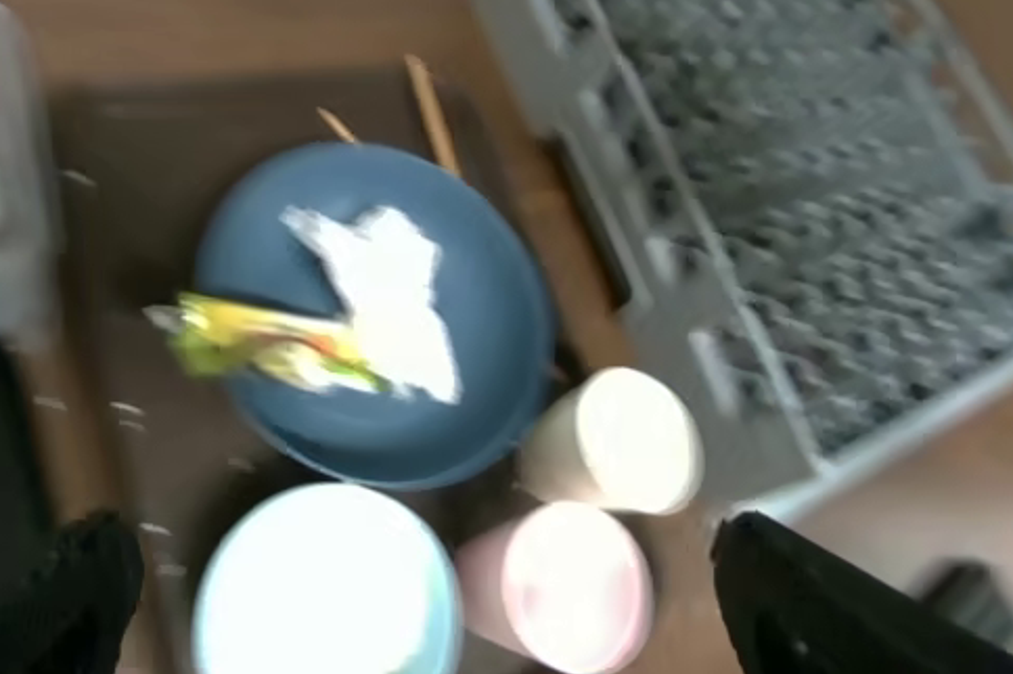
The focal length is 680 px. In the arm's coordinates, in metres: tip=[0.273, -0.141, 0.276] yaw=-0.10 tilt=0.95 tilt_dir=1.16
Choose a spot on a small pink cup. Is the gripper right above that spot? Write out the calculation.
Small pink cup: at (553, 570)
Going straight down, the gripper lands at: (203, 595)
Error right in the image ≈ 0.155 m
Error up in the image ≈ 0.014 m
Image right, in the arm's axes = (cos(yaw), sin(yaw)) = (cos(-0.10), sin(-0.10)) = (0.995, -0.100)
Image up, in the arm's axes = (-sin(yaw), cos(yaw)) = (0.100, 0.995)
Move = error right × image right + error up × image up = 0.155 × (0.995, -0.100) + 0.014 × (0.100, 0.995) = (0.156, -0.002) m
New position = tip + move = (0.273, -0.141) + (0.156, -0.002) = (0.429, -0.143) m
Length of the move = √(0.156² + (-0.002)²) = 0.156 m
Lined up (within 0.02 m)? 0.156 ≥ 0.02, so no
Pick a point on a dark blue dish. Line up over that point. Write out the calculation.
Dark blue dish: at (386, 442)
Going straight down, the gripper lands at: (203, 595)
Error right in the image ≈ 0.092 m
Error up in the image ≈ 0.084 m
Image right, in the arm's axes = (cos(yaw), sin(yaw)) = (cos(-0.10), sin(-0.10)) = (0.995, -0.100)
Image up, in the arm's axes = (-sin(yaw), cos(yaw)) = (0.100, 0.995)
Move = error right × image right + error up × image up = 0.092 × (0.995, -0.100) + 0.084 × (0.100, 0.995) = (0.100, 0.074) m
New position = tip + move = (0.273, -0.141) + (0.100, 0.074) = (0.373, -0.067) m
Length of the move = √(0.100² + 0.074²) = 0.124 m
Already lined up (within 0.02 m)? 0.124 ≥ 0.02, so no
